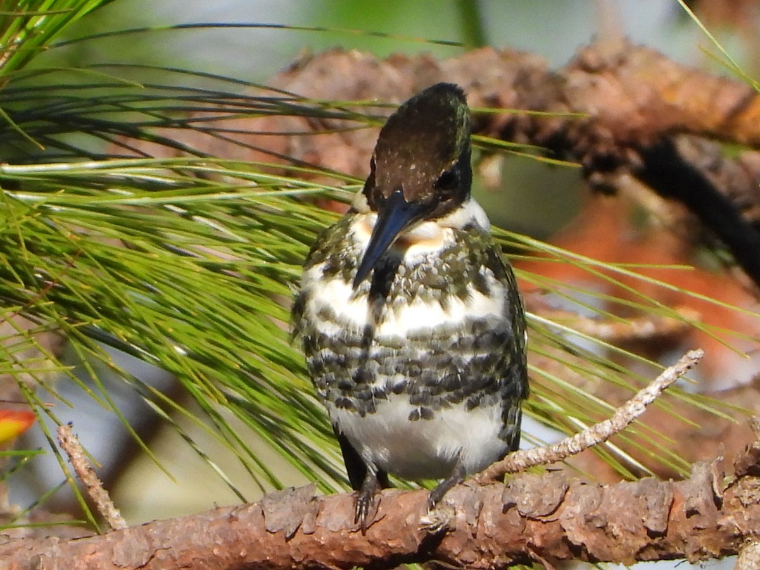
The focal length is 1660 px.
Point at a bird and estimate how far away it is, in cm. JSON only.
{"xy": [417, 314], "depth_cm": 49.7}
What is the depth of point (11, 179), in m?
0.447
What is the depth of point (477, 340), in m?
0.501
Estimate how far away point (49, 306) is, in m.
0.440
